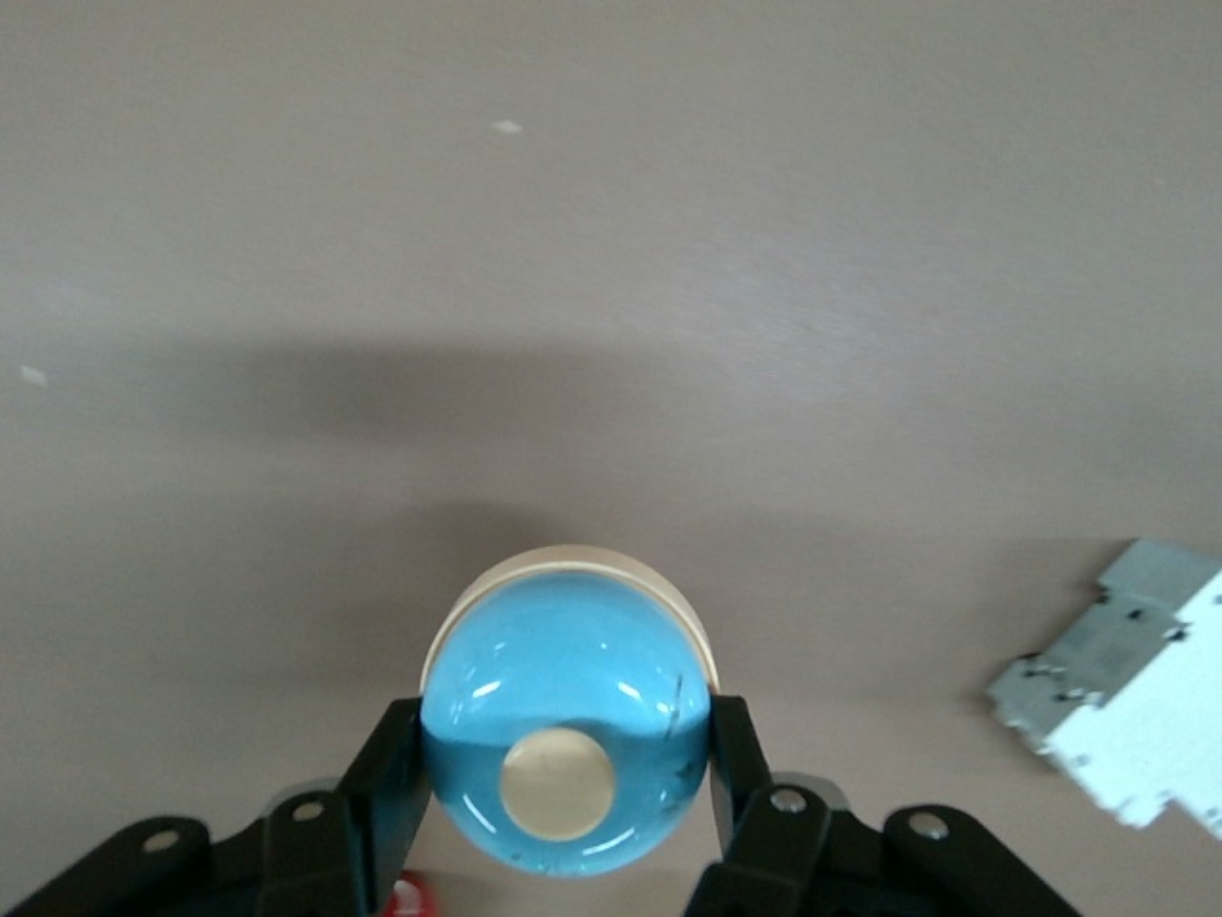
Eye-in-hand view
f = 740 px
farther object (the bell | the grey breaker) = grey breaker
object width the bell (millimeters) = 53
